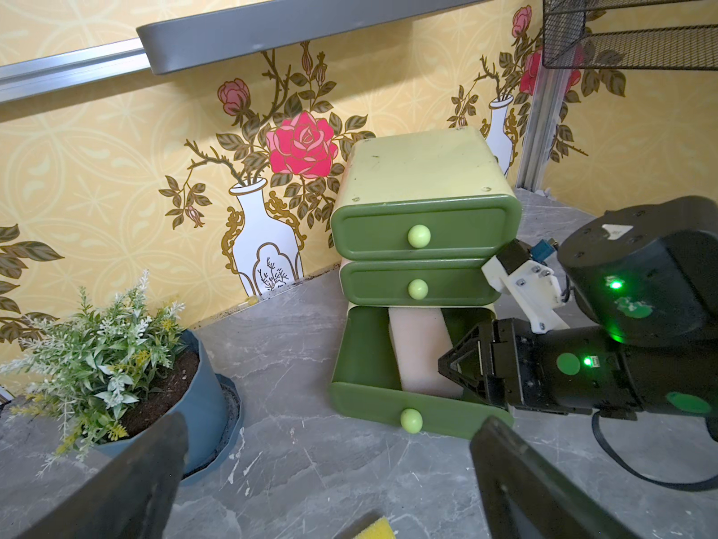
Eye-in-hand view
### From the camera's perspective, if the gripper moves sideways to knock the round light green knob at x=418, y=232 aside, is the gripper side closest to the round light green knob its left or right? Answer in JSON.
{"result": "right"}

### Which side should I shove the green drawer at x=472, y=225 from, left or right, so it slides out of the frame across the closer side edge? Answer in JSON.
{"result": "left"}

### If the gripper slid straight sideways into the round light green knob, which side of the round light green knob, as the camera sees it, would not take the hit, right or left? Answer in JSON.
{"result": "right"}

